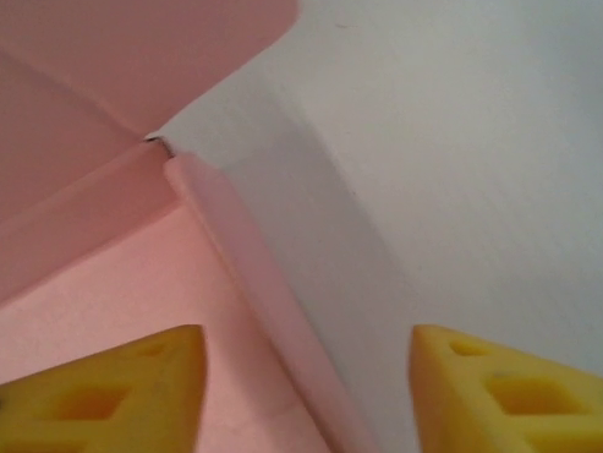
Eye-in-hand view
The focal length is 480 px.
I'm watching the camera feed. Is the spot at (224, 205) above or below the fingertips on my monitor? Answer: above
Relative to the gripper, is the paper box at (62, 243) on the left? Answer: yes
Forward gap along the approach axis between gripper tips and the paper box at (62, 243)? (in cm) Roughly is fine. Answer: 2 cm
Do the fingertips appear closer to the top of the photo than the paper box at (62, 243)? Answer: no
